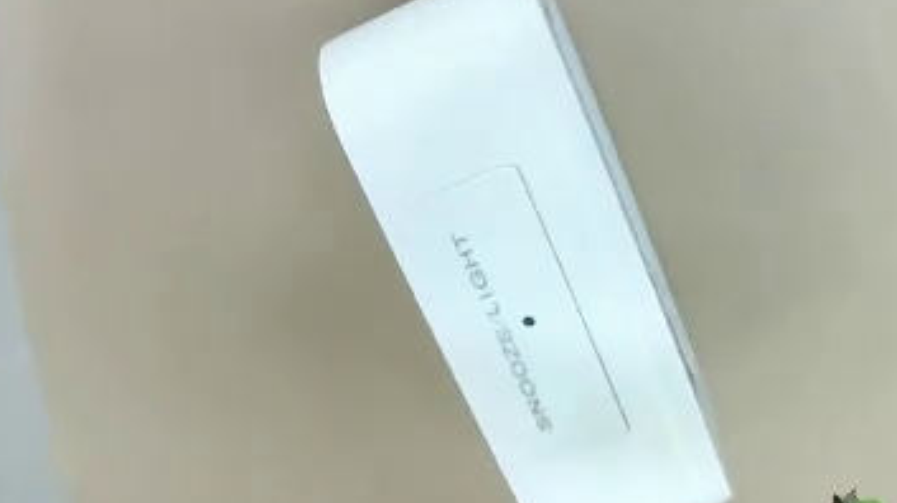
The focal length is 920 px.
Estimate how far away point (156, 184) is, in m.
0.259
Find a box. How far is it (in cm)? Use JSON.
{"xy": [524, 278], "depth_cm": 18.6}
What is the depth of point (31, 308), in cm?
27.3
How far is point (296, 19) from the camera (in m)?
0.241
